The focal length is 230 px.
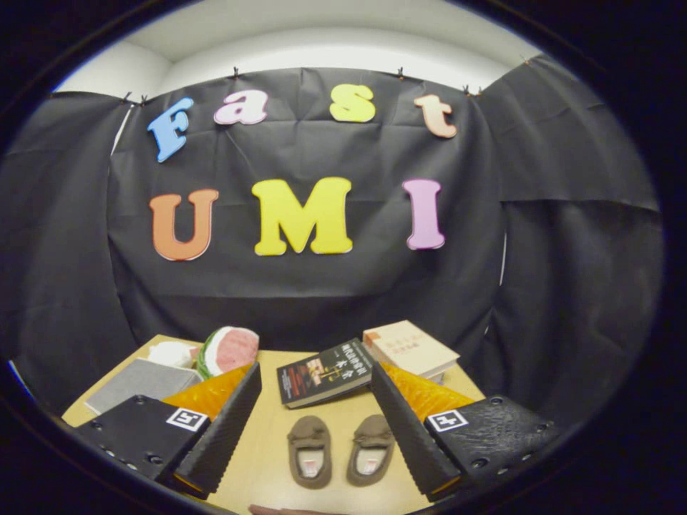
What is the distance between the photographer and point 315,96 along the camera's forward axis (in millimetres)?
754

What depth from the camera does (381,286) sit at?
874 mm

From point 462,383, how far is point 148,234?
132.7 centimetres

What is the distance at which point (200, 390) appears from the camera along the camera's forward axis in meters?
0.083

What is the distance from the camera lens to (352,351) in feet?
1.892

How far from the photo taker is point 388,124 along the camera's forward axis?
32.03 inches

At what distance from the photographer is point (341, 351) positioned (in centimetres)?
58.8

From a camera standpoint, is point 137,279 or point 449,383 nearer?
point 449,383

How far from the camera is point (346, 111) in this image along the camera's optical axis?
2.569ft

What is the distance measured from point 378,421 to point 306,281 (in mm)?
600

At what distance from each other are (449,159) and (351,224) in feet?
1.829

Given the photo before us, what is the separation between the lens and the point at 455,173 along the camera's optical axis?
0.849 meters

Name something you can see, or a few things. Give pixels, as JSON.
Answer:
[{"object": "table", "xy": [268, 443]}]

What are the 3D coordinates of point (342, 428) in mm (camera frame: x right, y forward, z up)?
(9, 380, -446)

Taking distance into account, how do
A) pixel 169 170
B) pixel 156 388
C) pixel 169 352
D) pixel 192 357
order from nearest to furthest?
pixel 156 388, pixel 169 352, pixel 192 357, pixel 169 170

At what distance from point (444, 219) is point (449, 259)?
0.194 metres

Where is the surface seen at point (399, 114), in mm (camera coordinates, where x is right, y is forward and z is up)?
(263, 805, 721)

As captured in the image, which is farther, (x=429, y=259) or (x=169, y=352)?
(x=429, y=259)
